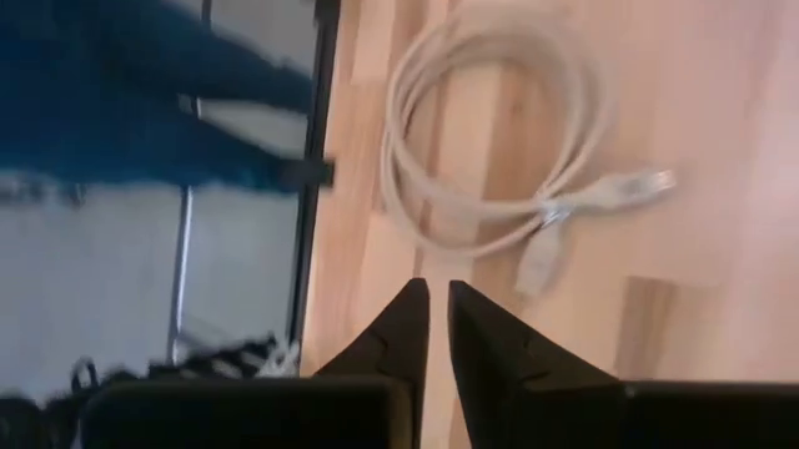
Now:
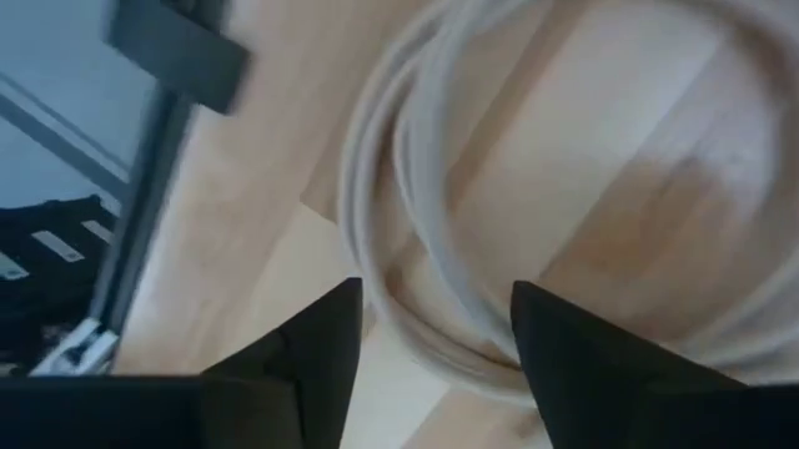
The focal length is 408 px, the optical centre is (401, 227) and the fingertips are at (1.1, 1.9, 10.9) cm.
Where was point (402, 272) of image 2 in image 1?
[426, 221]
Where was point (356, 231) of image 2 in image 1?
[400, 212]
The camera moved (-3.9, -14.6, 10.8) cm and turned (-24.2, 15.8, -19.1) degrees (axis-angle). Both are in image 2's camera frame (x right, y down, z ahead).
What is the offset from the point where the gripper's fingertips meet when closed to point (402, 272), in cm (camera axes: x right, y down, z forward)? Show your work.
Same point in image 1: (426, 221)
Lens distortion: small
With the camera's turn undone = (426, 221) rotated by (24.2, -15.8, 19.1) degrees = (342, 26)
Disparity in y = 26 - 272 = -246 px
Pixels from centre = 26 - 227 = -201 px
Depth = (focal length * move down - pixels from centre * move ahead) / disparity = (408 * (-14.6) - (-201) * 10.8) / (-246) = (-5956.8 - (-2170.8)) / (-246) = -3786 / (-246) = 15.4 cm
Right of the camera = (x - centre x) * depth / focal length = (402 - 401) * 15.4 / 408 = 0.0 cm
Down from the camera = (y - centre y) * depth / focal length = (272 - 227) * 15.4 / 408 = 1.7 cm
From the fingertips = (right, down, depth) - fingertips = (0.0, 1.7, 15.4) - (1.1, 1.9, 10.9) = (-1.1, -0.2, 4.5) cm
If I closed now, would that point be between the fingertips? no
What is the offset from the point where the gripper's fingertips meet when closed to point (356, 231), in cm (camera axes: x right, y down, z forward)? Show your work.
Same point in image 1: (400, 212)
Lens distortion: small
With the camera's turn undone = (400, 212) rotated by (24.2, -15.8, 19.1) degrees = (316, 3)
Disparity in y = 3 - 231 = -228 px
Pixels from centre = 3 - 227 = -224 px
Depth = (focal length * move down - pixels from centre * move ahead) / disparity = (408 * (-14.6) - (-224) * 10.8) / (-228) = (-5956.8 - (-2419.2)) / (-228) = -3537.6 / (-228) = 15.5 cm
Right of the camera = (x - centre x) * depth / focal length = (356 - 401) * 15.5 / 408 = -1.7 cm
Down from the camera = (y - centre y) * depth / focal length = (231 - 227) * 15.5 / 408 = 0.2 cm
From the fingertips = (right, down, depth) - fingertips = (-1.7, 0.2, 15.5) - (1.1, 1.9, 10.9) = (-2.8, -1.7, 4.6) cm
If I closed now, would that point be between the fingertips? no
